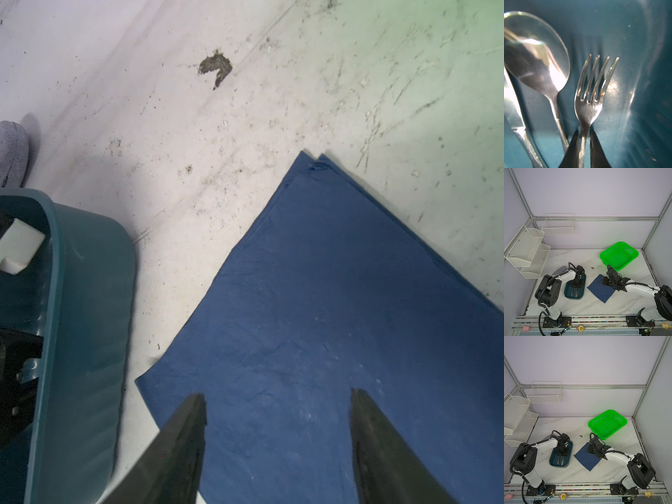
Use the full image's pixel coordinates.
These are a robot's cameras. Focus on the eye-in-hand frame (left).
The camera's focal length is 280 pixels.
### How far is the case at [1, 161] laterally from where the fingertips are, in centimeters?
left 29.4

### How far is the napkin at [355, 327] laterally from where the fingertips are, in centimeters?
right 4.5

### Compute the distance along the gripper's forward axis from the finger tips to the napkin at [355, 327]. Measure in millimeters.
52

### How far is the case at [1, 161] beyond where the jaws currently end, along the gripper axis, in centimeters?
25.4

